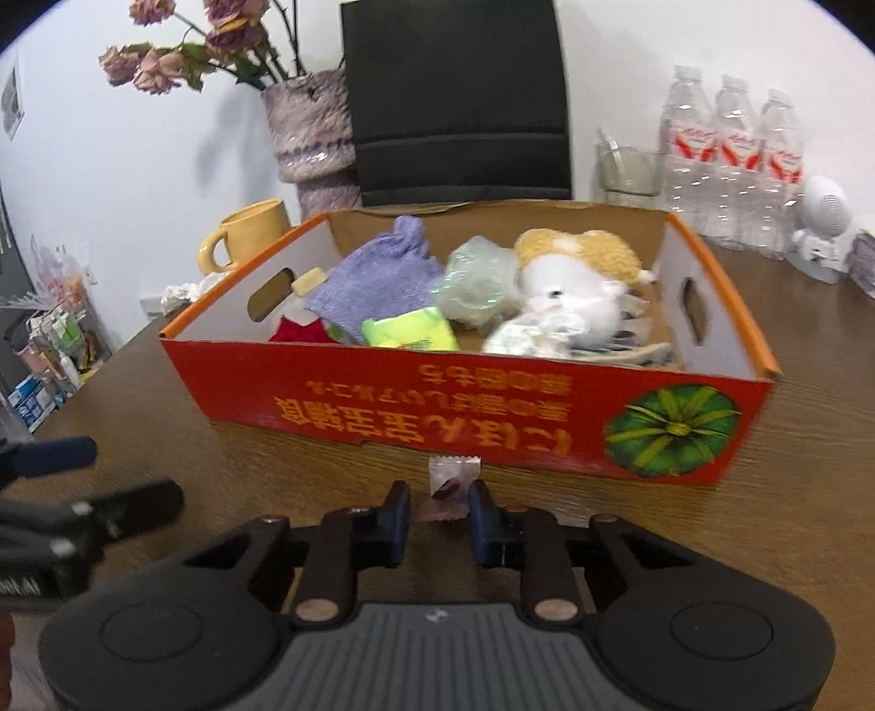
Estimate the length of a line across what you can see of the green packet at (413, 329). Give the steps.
True size ≈ 5.3 cm
Endpoints: (361, 329), (451, 329)
Size in the image = 451 − 361 = 90 px
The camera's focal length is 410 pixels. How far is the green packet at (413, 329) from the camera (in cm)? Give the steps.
Distance = focal length × true size ÷ size in the image = 410 × 5.3 ÷ 90 = 24.1 cm
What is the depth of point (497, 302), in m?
0.247
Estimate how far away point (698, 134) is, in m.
0.319
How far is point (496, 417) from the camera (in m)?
0.174
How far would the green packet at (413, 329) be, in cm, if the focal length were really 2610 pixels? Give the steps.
Distance = focal length × true size ÷ size in the image = 2610 × 5.3 ÷ 90 = 153.7 cm
